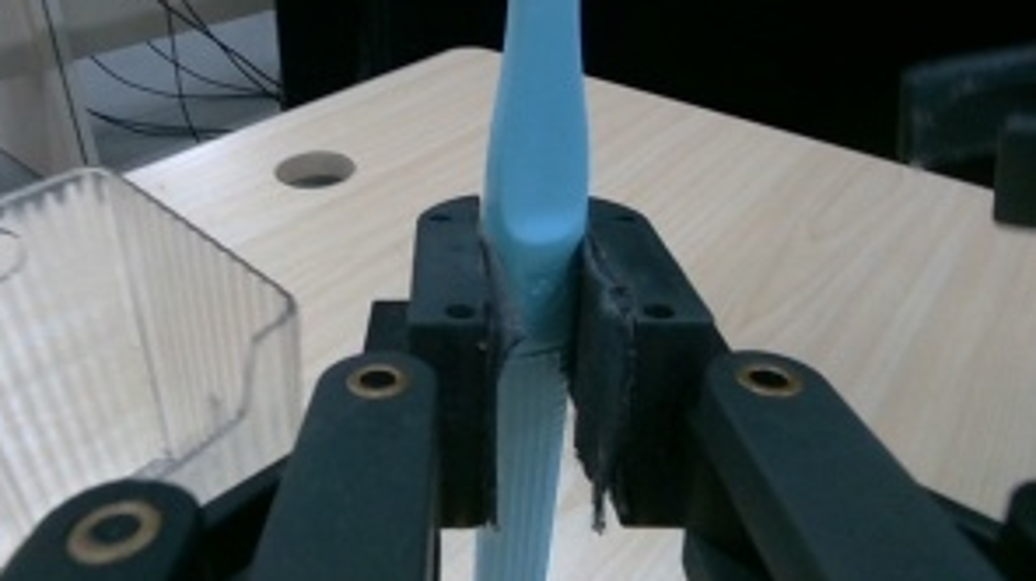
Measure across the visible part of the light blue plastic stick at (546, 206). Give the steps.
Actual size ≈ 1.2 cm
Edge pixels: (484, 205), (585, 207)
Size in pixels = √((585 - 484)² + (207 - 205)²) = 101 px
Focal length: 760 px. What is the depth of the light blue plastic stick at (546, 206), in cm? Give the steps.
Depth = focal length × actual size / size in pixels = 760 × 1.2 / 101 = 9.0 cm
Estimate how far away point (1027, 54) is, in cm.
19.2
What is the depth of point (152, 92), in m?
1.98
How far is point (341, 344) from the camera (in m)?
0.33
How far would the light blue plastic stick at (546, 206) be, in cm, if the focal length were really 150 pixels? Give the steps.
Depth = focal length × actual size / size in pixels = 150 × 1.2 / 101 = 1.8 cm
